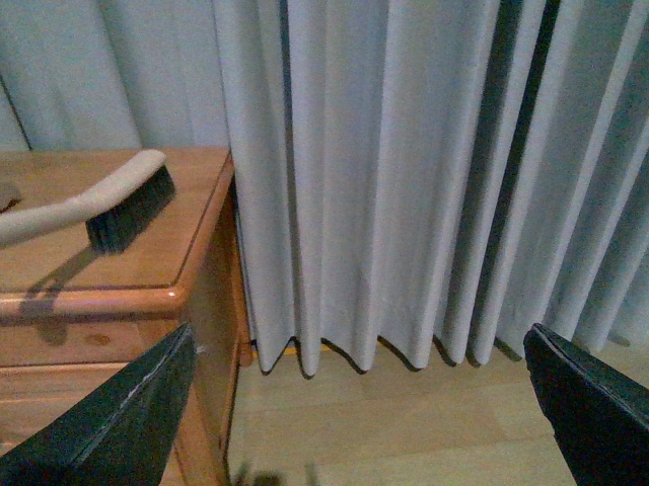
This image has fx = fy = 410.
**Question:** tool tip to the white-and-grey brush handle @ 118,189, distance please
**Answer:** 39.6 cm

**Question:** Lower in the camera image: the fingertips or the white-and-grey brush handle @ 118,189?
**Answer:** The fingertips

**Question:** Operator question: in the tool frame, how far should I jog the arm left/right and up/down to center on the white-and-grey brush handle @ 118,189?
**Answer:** Left 22.4 cm, down 8.7 cm

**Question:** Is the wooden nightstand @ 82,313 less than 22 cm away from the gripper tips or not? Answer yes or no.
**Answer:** No

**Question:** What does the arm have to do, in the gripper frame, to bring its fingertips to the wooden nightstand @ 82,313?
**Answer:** Left 23.3 cm, down 16.9 cm, forward 21.4 cm

